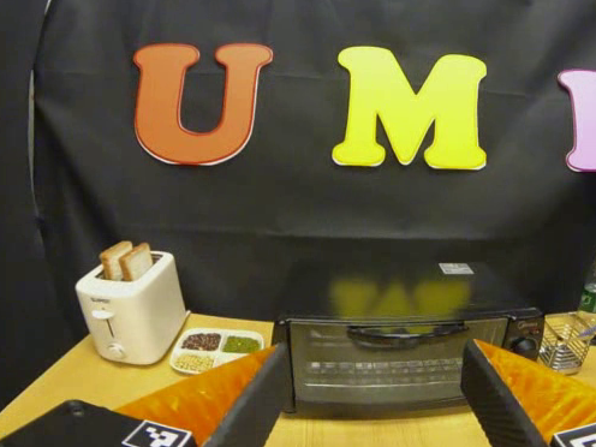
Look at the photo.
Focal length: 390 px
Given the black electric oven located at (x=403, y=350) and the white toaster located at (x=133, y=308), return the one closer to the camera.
black electric oven
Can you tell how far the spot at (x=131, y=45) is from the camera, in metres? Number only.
0.716
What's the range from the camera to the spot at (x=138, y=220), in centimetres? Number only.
80.2
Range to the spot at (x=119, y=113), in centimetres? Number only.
75.0
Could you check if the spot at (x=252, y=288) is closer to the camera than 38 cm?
no
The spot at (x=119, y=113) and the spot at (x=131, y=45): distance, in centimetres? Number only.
17.5
